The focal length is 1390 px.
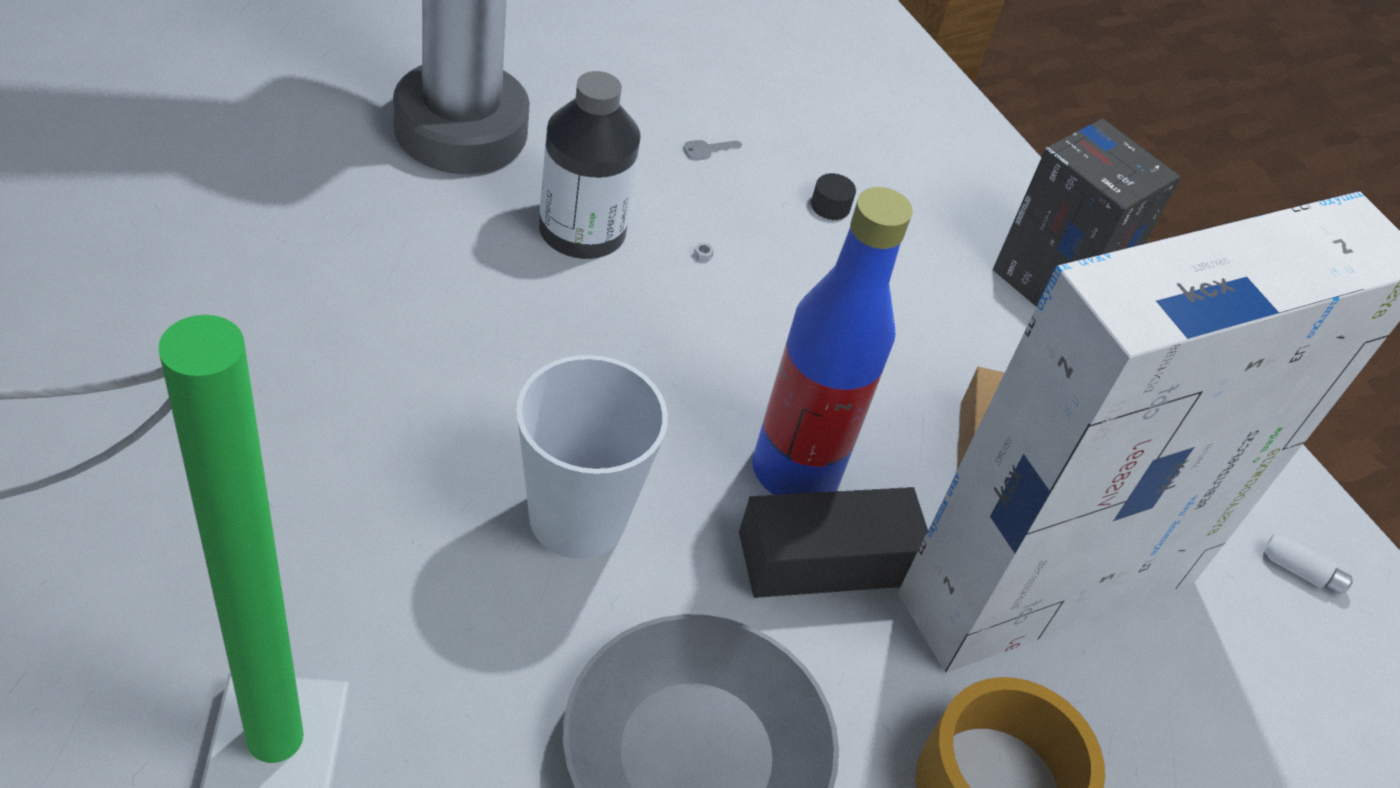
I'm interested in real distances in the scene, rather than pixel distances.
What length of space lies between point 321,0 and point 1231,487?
2.646 feet

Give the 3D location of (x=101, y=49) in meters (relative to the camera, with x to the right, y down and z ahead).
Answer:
(-0.461, -0.265, 1.070)

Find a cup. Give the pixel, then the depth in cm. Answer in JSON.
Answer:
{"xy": [592, 434], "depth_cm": 84.6}

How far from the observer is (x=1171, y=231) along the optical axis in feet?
7.852

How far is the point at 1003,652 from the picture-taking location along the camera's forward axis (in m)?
0.842

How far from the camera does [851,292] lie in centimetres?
76.5

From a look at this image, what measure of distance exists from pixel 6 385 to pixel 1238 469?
0.734 meters

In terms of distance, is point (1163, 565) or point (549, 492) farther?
point (1163, 565)

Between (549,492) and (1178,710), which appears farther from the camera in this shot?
(1178,710)

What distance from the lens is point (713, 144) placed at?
110.2 cm

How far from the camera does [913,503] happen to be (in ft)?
2.799

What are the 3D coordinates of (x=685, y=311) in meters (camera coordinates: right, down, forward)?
(-0.010, -0.058, 0.984)

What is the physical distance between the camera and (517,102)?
1.049 metres

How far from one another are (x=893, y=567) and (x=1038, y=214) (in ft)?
1.016

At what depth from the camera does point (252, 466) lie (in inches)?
21.05

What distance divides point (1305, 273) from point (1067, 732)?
28.1 cm

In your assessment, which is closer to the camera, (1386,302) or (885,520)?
(1386,302)

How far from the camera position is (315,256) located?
3.168ft
